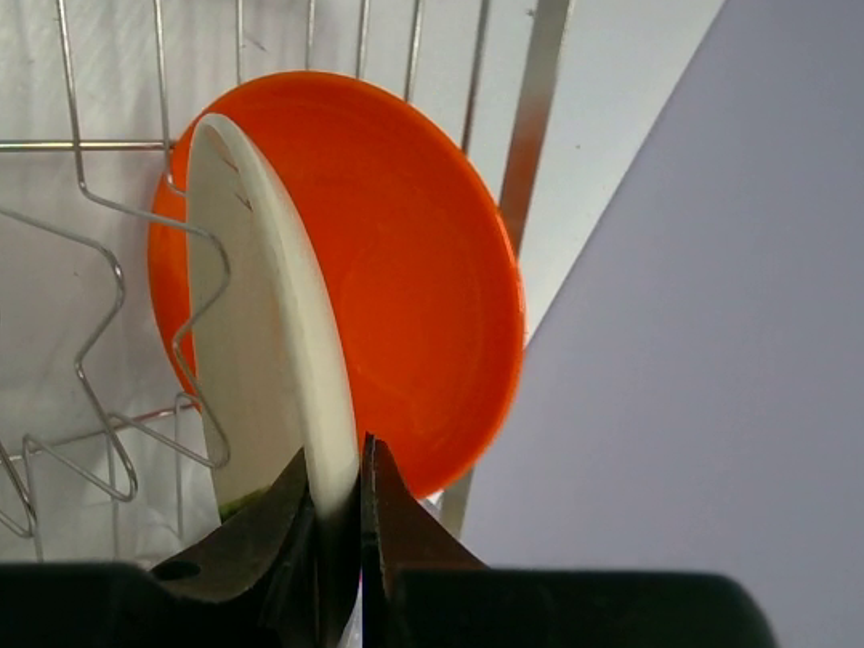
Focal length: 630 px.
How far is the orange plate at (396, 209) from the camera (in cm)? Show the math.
Physical size: about 12.3 cm
Edges: (313, 73), (485, 446)
Size in pixels = sqrt((485 - 313)^2 + (446 - 73)^2) = 411 px
Depth = focal length * physical size / size in pixels = 630 * 12.3 / 411 = 18.9 cm
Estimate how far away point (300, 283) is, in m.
0.133
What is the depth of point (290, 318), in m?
0.128
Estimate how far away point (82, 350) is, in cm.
25.1
